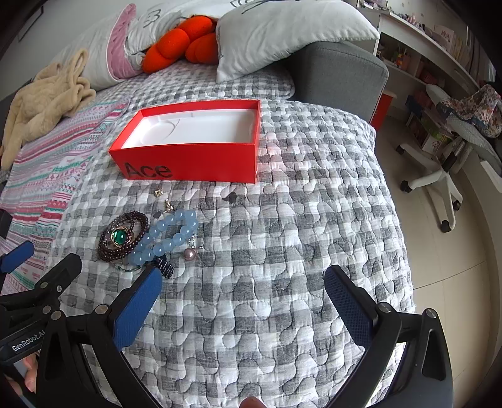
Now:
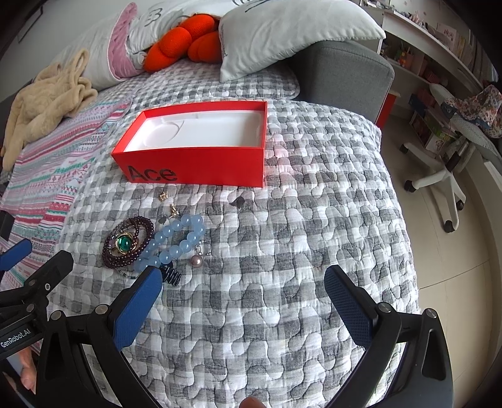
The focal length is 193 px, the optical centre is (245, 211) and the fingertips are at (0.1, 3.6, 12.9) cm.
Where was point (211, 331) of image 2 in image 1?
[203, 323]
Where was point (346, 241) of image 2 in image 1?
[338, 235]
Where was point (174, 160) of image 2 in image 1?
[169, 157]
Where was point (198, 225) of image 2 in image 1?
[191, 219]
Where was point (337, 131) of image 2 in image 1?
[330, 130]
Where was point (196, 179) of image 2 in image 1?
[191, 175]
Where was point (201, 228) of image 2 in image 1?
[194, 222]
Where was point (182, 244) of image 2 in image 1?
[175, 238]
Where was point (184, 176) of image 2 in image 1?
[178, 172]
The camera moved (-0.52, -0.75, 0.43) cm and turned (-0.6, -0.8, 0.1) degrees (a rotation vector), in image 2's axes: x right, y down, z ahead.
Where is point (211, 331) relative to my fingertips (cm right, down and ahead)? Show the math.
In image 1: (203, 323)
Lens distortion: too large to triangulate
Estimated depth ~ 14.0 cm
Right of the camera ~ -2.9 cm
Down from the camera ~ 10.2 cm
Offset = (right, down, depth) - fingertips = (-2.9, 10.2, 14.0) - (0.1, 3.6, 12.9) = (-3.0, 6.6, 1.1) cm
Between the fingers? no
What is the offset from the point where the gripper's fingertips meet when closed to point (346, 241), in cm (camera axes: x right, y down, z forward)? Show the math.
In image 1: (338, 235)
Lens distortion: too large to triangulate
Estimated depth ~ 17.8 cm
Right of the camera ~ 10.5 cm
Down from the camera ~ 3.0 cm
Offset = (right, down, depth) - fingertips = (10.5, 3.0, 17.8) - (0.1, 3.6, 12.9) = (10.4, -0.6, 4.9) cm
Between the fingers? no
